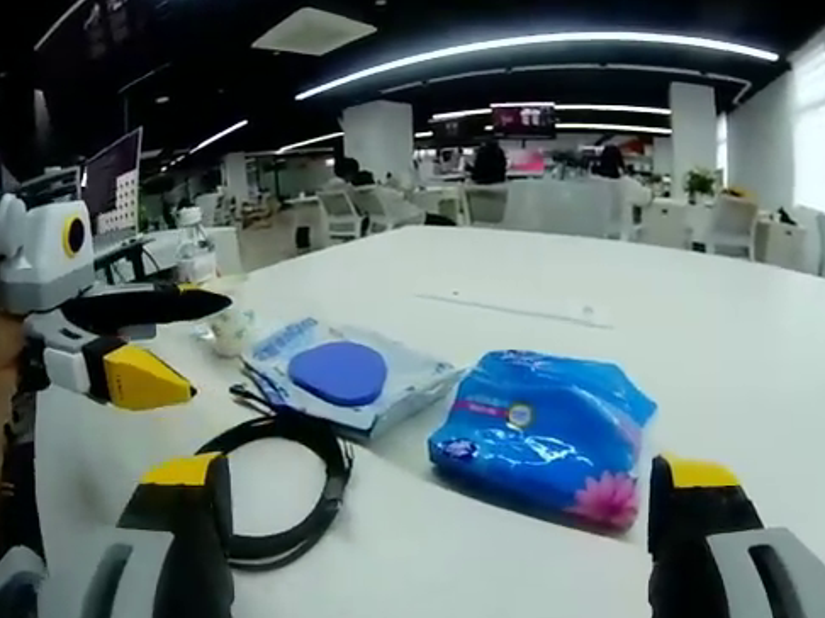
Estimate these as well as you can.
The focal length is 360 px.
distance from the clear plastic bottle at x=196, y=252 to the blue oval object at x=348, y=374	28.0 centimetres
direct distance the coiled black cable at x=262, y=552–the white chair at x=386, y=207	330.6 centimetres
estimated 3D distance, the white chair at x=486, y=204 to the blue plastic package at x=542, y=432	226.8 centimetres
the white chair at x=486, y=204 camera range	232.4 centimetres
